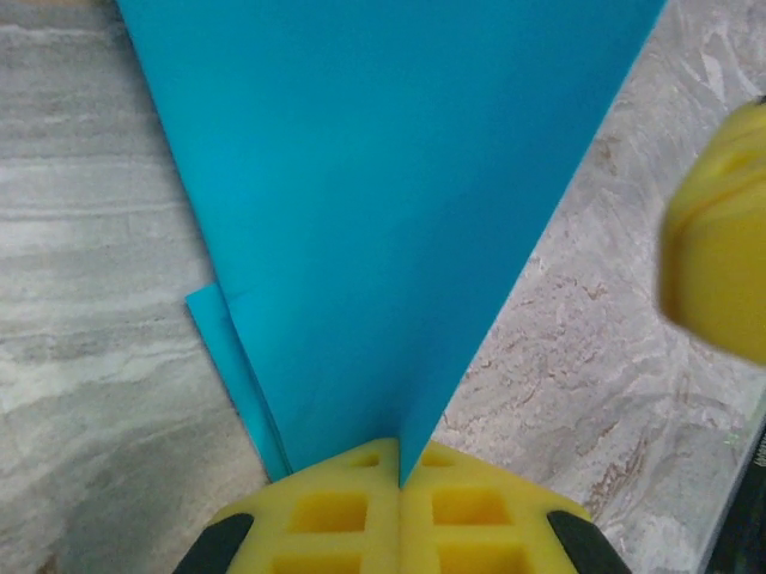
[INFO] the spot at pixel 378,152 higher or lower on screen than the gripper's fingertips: Higher.
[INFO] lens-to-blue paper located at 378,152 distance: 3.1 inches.
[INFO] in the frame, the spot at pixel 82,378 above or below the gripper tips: Above.
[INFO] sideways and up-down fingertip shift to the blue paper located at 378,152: Left: 0.1 inches, up: 2.3 inches.
